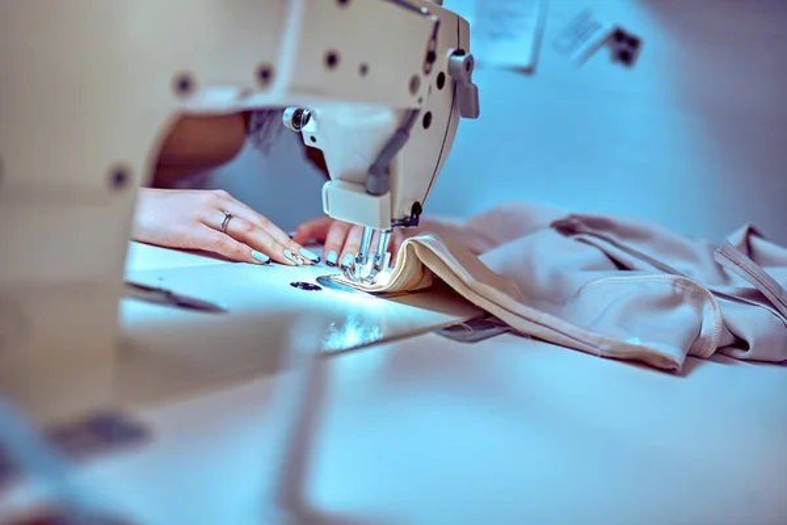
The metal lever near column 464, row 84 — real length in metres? Approximately 0.060m
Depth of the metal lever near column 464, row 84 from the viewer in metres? Approximately 1.017m
